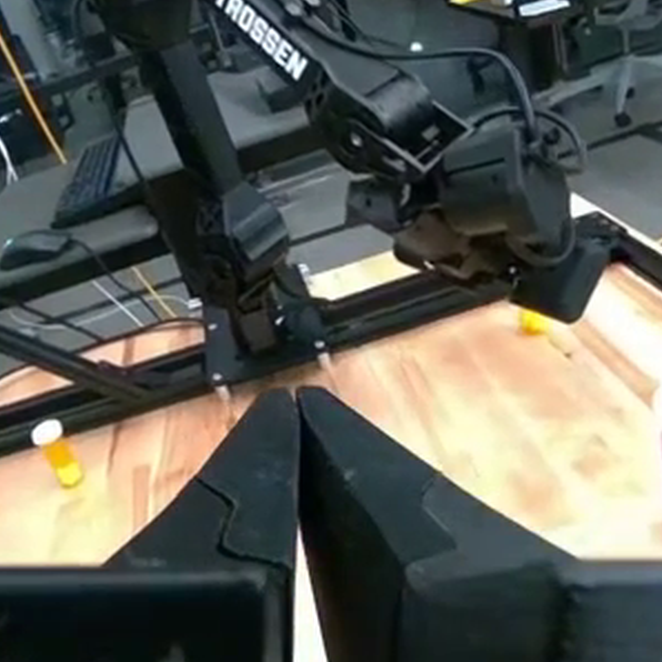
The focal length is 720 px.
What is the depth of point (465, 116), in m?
0.520
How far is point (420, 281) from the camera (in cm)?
77.2
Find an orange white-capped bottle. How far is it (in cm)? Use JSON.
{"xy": [49, 438], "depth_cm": 65.4}
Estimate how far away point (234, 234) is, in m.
0.661
